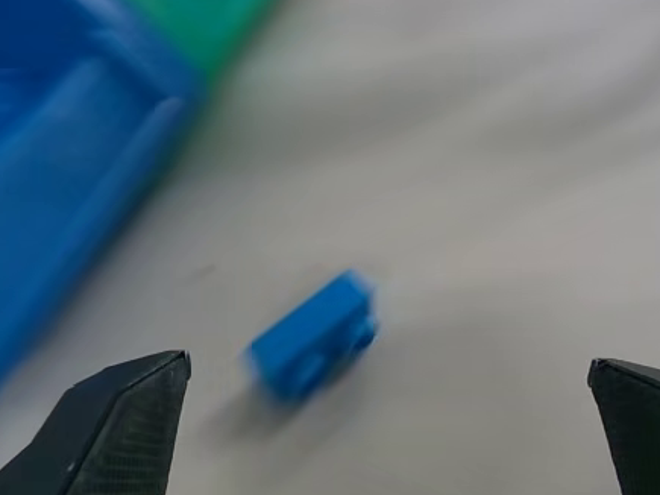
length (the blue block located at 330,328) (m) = 0.03
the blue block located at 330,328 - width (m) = 0.02
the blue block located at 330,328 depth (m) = 0.14
